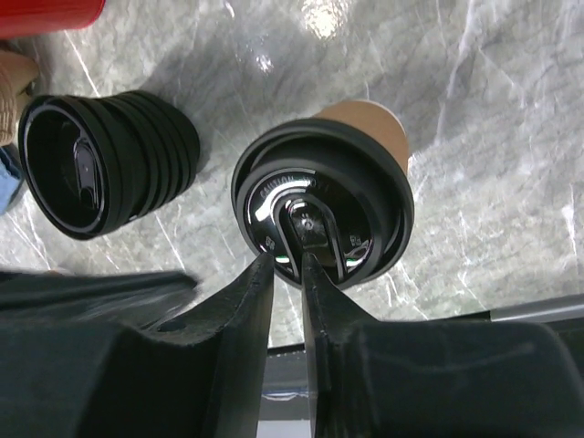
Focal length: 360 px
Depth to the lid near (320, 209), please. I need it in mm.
152
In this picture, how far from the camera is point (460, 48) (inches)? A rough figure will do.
8
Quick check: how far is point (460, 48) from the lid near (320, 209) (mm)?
124
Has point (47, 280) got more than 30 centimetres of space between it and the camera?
nope
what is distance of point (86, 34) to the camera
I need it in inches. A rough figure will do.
11
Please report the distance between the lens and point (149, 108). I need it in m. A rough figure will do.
0.25
